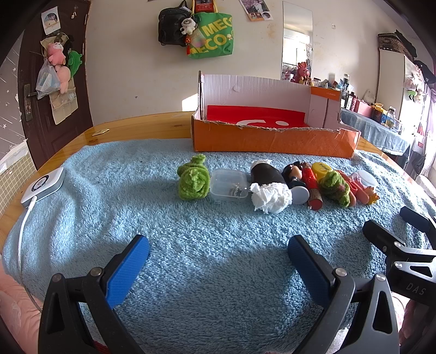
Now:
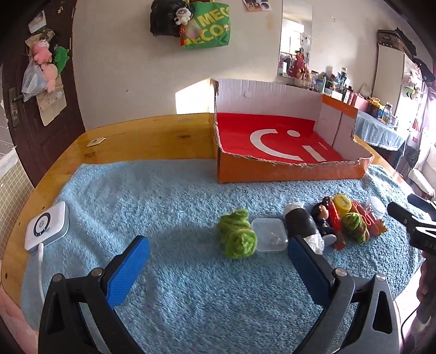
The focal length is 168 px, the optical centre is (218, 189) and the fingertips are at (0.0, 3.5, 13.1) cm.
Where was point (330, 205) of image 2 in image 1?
[305, 168]
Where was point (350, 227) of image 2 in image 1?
[327, 184]
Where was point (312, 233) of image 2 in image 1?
[275, 181]
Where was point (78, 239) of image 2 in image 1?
[66, 191]
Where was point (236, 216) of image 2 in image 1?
[193, 159]
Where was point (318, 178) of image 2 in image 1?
[298, 152]
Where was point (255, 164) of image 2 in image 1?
[224, 129]
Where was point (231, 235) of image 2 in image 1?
[183, 173]
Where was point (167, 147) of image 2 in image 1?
[159, 132]
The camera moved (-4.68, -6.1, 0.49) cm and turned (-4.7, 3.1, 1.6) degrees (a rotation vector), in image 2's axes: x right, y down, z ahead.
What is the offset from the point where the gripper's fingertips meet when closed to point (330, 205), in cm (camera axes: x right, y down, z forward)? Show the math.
In image 1: (305, 168)
Lens distortion: too large to triangulate
Estimated depth ≈ 17.2 cm
Right of the camera ≈ 13.8 cm
Down from the camera ≈ 2.0 cm
Offset = (right, down, depth) - fingertips = (13.8, 2.0, 17.2) - (0.0, 3.5, 13.1) = (13.8, -1.5, 4.1) cm
Would closing now pinch that exact spot? no
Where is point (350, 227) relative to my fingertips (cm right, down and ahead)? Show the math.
In image 1: (327, 184)
Lens distortion: too large to triangulate
Estimated depth ≈ 13.8 cm
Right of the camera ≈ 14.6 cm
Down from the camera ≈ 4.2 cm
Offset = (right, down, depth) - fingertips = (14.6, 4.2, 13.8) - (0.0, 3.5, 13.1) = (14.6, 0.7, 0.7) cm
Would closing now pinch that exact spot? no
